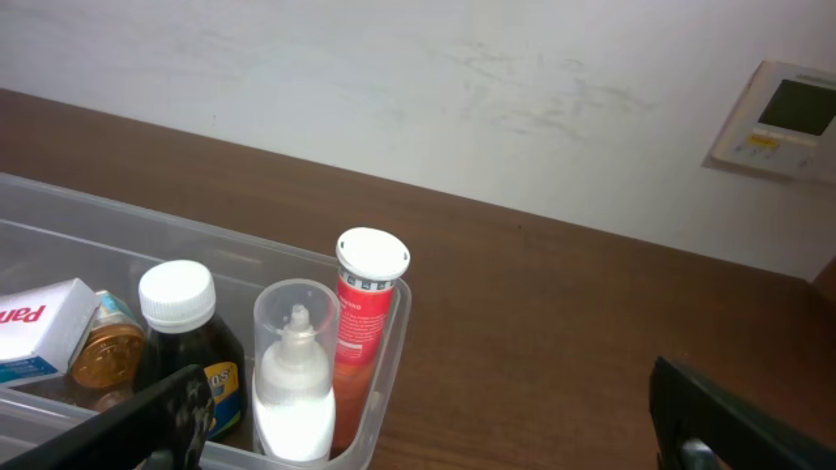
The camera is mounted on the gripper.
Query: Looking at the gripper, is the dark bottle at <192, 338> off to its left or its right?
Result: Left.
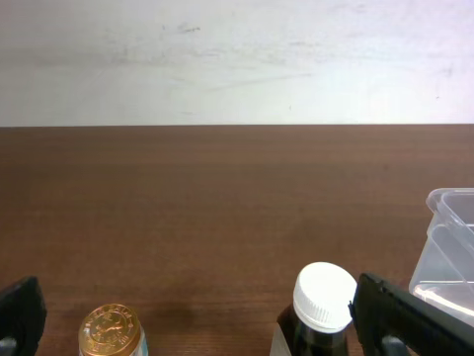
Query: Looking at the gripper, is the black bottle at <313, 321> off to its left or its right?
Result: Right.
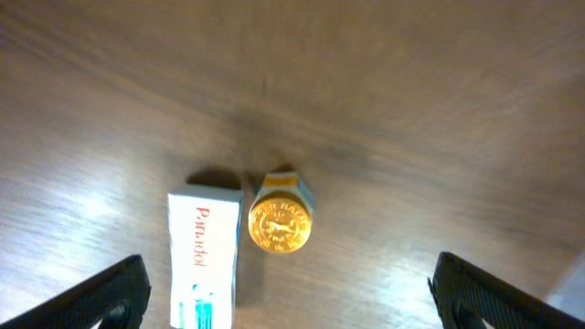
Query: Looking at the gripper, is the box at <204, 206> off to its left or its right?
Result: Left.
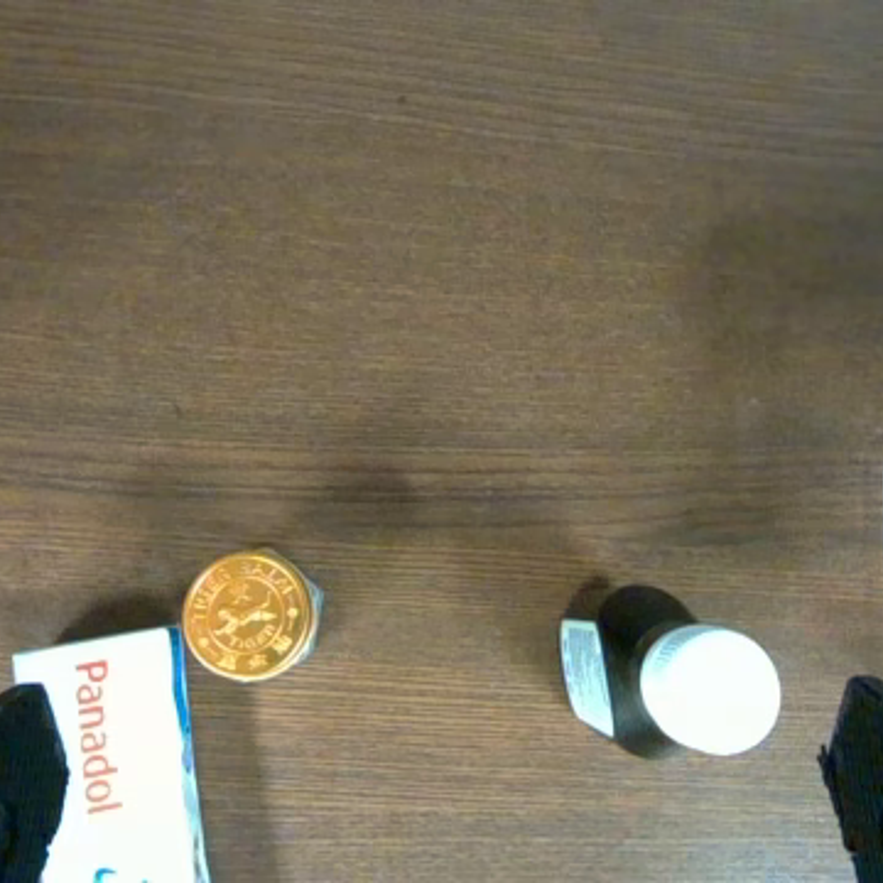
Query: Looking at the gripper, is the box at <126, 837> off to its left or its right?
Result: Left.
